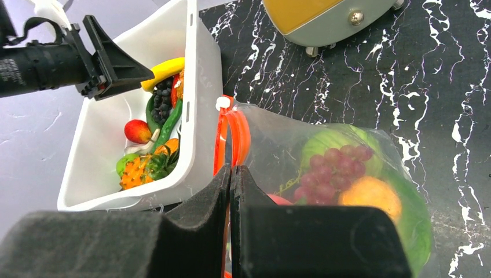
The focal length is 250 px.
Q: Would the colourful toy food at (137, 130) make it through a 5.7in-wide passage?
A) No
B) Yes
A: B) Yes
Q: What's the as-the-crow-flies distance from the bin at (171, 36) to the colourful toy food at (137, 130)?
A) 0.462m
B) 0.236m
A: B) 0.236m
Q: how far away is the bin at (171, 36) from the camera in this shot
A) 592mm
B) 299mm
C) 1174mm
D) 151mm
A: A) 592mm
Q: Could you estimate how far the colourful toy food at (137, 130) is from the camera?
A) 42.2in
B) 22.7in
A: B) 22.7in
